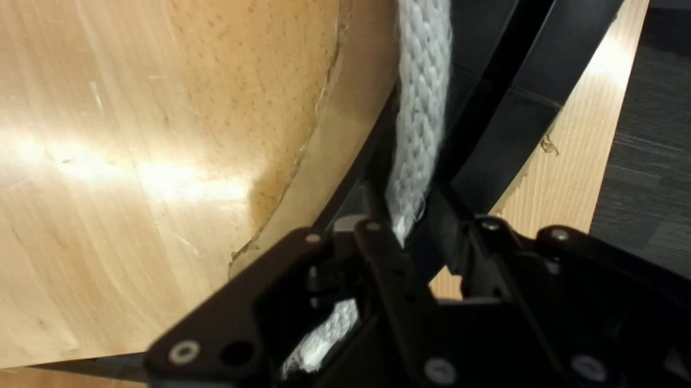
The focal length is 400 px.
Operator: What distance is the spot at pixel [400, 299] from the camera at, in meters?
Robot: The camera is 0.086 m from the spot at pixel [400, 299].
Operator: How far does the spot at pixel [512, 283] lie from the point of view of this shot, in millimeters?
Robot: Maybe 92 mm.
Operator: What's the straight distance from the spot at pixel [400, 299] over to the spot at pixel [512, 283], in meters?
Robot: approx 0.028 m
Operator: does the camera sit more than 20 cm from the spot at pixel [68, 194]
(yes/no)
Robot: yes
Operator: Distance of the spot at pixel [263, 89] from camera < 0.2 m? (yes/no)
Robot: no
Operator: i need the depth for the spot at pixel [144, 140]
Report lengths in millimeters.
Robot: I'd estimate 250 mm.
